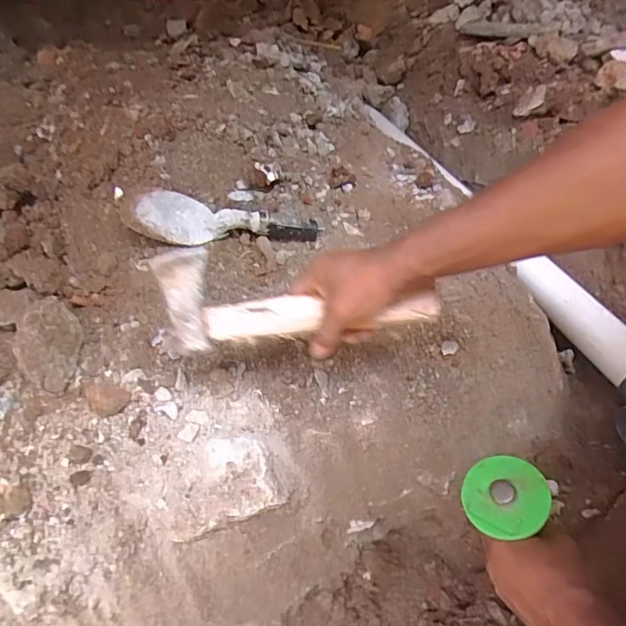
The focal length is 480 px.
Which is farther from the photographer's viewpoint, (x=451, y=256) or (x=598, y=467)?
(x=598, y=467)

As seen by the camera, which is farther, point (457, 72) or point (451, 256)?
point (457, 72)

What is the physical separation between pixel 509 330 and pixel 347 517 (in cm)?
35.4

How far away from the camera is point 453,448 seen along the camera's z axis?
0.623 metres

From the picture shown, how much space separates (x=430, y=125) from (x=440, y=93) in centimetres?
10.7

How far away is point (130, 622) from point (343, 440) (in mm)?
302

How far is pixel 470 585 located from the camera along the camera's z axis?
65.5 cm

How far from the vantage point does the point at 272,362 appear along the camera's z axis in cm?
60.2

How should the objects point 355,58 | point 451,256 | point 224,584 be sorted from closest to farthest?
point 451,256, point 224,584, point 355,58

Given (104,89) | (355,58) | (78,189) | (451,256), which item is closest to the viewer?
(451,256)

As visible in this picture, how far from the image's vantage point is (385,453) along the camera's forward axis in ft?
1.980

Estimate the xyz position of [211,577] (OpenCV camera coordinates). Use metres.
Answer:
(-0.114, 0.299, 0.540)

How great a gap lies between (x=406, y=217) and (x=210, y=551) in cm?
56.3

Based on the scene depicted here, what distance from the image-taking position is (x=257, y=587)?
0.554m

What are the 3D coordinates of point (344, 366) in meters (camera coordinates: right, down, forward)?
(0.041, 0.070, 0.621)

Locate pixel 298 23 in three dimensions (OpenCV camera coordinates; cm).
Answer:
(-4.7, -91.7, 151.3)

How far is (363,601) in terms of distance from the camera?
0.644 metres

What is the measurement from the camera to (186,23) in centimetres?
141.4

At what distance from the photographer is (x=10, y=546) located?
502mm

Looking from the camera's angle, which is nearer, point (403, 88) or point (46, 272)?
point (46, 272)

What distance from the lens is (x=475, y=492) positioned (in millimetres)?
452

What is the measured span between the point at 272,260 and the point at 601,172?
0.438 metres

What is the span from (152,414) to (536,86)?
3.622 ft
